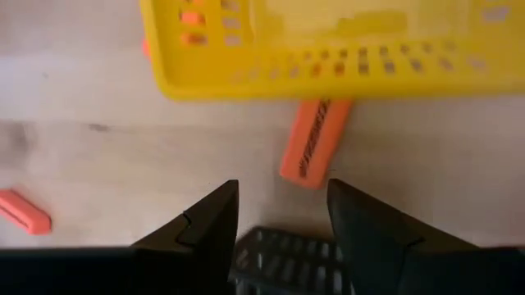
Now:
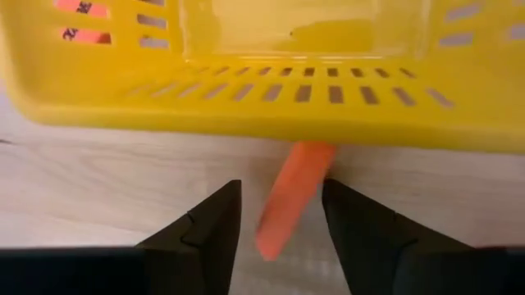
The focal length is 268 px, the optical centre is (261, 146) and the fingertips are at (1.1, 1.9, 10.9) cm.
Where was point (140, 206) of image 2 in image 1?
[217, 174]
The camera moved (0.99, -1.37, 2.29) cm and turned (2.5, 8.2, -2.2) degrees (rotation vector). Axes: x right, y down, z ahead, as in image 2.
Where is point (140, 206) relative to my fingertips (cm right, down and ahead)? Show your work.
In image 1: (217, 174)
Lens distortion: small
With the camera's turn undone = (217, 174) rotated by (-2.5, -8.2, 2.2) degrees = (175, 185)
Parallax in x = 175 - 140 = 35 px
Pixels from centre = 175 - 261 = -86 px
Depth = (focal length * move right - pixels from centre * move ahead) / parallax = (268 * 0.99 - (-86) * 2.29) / 35 = (265.32 - (-196.94)) / 35 = 462.26 / 35 = 13.2 cm
Right of the camera = (x - centre x) * depth / focal length = (140 - 261) * 13.2 / 268 = -6.0 cm
Down from the camera = (y - centre y) * depth / focal length = (206 - 146) * 13.2 / 268 = 3.0 cm
From the fingertips = (right, down, depth) - fingertips = (-6.0, 3.0, 13.2) - (1.1, 1.9, 10.9) = (-7.1, 1.1, 2.3) cm
Between the fingers? no
